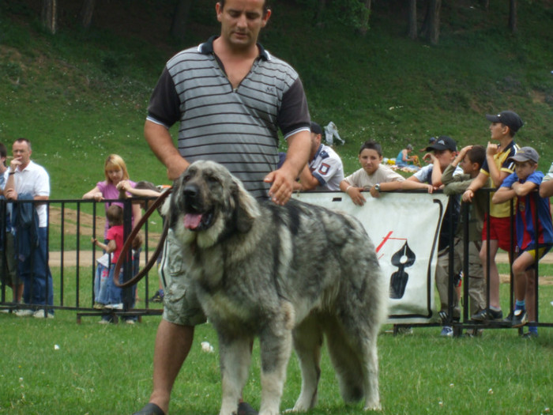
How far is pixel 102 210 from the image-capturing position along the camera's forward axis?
143 ft

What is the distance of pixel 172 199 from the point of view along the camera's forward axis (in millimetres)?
8781

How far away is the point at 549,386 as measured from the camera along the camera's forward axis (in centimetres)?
1112

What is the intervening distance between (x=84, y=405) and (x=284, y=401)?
1533 mm

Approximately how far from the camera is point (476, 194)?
658 inches

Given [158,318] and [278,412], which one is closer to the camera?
[278,412]

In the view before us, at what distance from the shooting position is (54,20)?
7344 cm

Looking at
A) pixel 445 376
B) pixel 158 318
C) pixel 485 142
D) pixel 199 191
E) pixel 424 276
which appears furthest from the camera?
pixel 485 142

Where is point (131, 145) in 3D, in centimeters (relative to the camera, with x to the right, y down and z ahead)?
(-538, -231, 5962)

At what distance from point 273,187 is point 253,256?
0.41 m

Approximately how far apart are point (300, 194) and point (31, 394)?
686cm

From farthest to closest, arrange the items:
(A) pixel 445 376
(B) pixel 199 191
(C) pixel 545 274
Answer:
1. (C) pixel 545 274
2. (A) pixel 445 376
3. (B) pixel 199 191

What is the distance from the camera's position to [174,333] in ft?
31.4

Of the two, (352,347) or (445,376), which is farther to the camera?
(445,376)

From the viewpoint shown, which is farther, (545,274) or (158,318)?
(545,274)

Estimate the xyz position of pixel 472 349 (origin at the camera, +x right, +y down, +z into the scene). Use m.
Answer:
(1.77, 1.28, 14.50)

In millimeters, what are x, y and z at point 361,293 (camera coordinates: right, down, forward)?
(532, 539, 10062)

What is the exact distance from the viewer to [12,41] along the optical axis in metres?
68.3

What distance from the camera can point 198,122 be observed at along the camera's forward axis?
369 inches

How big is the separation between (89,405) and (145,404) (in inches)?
15.7

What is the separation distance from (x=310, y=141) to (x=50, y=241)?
2677 centimetres

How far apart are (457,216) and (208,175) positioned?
8.79m

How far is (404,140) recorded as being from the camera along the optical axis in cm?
7287
